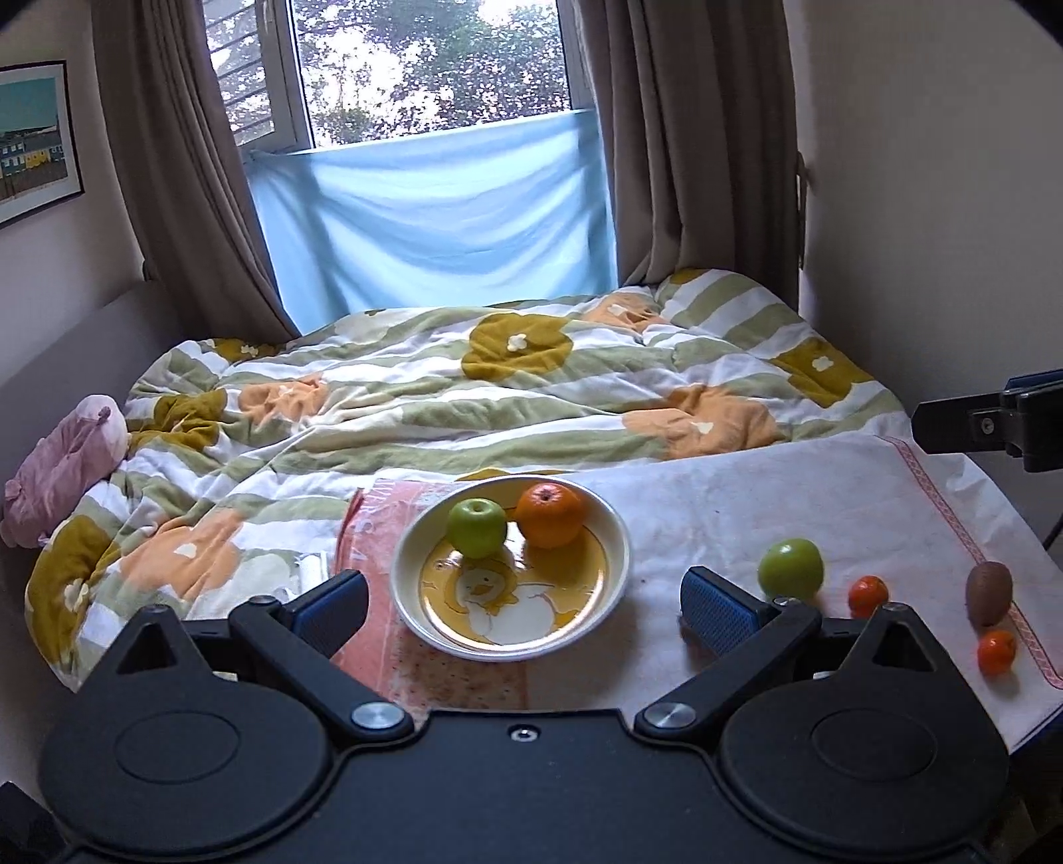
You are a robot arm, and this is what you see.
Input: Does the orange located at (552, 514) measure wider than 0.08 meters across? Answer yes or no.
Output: no
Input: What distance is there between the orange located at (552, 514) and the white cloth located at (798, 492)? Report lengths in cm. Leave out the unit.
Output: 26.0
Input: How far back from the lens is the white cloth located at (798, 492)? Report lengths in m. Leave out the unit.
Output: 0.452
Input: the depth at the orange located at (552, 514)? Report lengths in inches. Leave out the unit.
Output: 16.3
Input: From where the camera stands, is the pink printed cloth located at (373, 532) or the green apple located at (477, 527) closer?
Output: green apple
